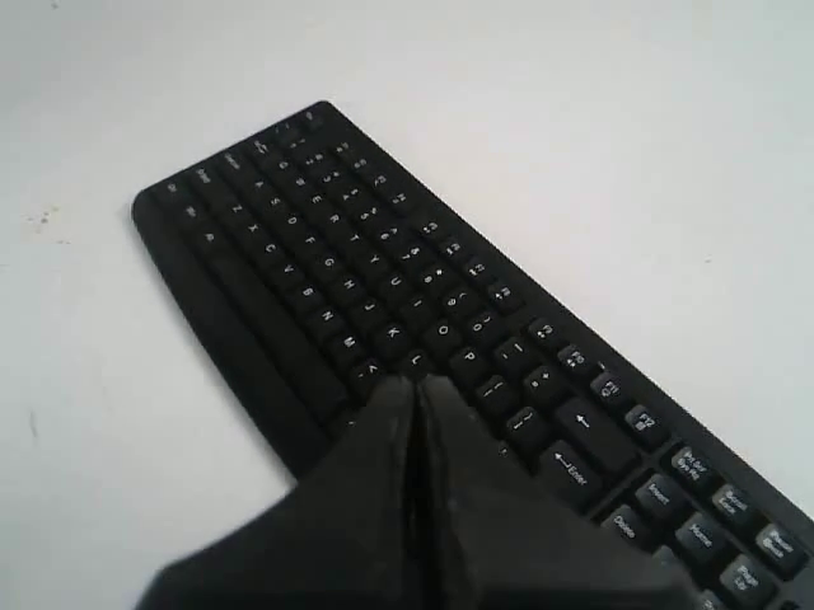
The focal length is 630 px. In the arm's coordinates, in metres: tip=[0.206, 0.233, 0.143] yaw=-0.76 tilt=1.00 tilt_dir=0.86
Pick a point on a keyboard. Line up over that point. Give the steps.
Keyboard: pixel (321, 273)
Spot straight below the gripper: (428, 609)
Offset right in the picture ≈ -0.051 m
Offset up in the picture ≈ 0.148 m
Picture right, in the arm's axes = (cos(yaw), sin(yaw)) = (cos(-0.76), sin(-0.76)) = (0.725, -0.689)
Picture up, in the arm's axes = (-sin(yaw), cos(yaw)) = (0.689, 0.725)
Move = offset right * picture right + offset up * picture up = -0.051 * (0.725, -0.689) + 0.148 * (0.689, 0.725) = (0.065, 0.142) m
Goal = tip + move = (0.206, 0.233) + (0.065, 0.142) = (0.271, 0.375) m
Distance to move = sqrt(0.065^2 + 0.142^2) = 0.156 m
Lined up before the move (within 0.02 m)? 0.156 >= 0.02, so no
